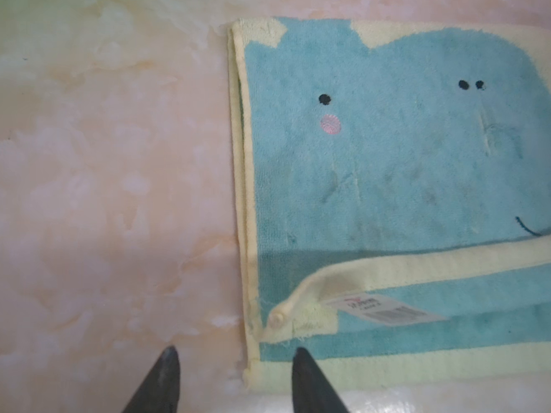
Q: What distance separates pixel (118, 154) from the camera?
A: 168mm
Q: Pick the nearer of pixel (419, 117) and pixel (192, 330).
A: pixel (192, 330)
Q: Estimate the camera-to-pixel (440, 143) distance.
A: 219mm
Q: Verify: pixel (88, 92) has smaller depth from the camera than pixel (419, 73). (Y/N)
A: Y
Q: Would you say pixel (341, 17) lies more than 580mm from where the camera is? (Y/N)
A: N
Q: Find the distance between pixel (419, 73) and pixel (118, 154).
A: 227mm
